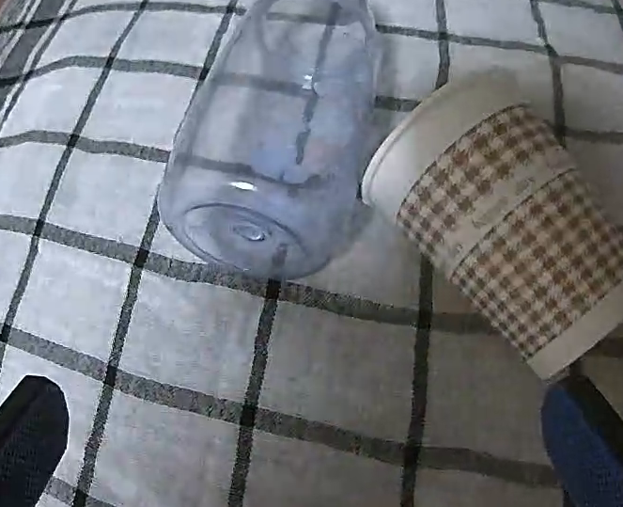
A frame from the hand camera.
**Question:** does the spot at (561, 55) sit further than 0.4m away from the lens
**Answer:** nope

**Question:** how far between the spot at (37, 156) and the spot at (202, 317)
**Answer:** 0.137m

**Question:** Please report the distance between the lens and the spot at (388, 308).
**Answer:** 0.222m

**Question:** How far is the spot at (73, 65) to the spot at (561, 55)?
**Answer:** 0.277m

**Question:** which one is more distant the spot at (37, 156) or the spot at (374, 344)
**Answer:** the spot at (37, 156)

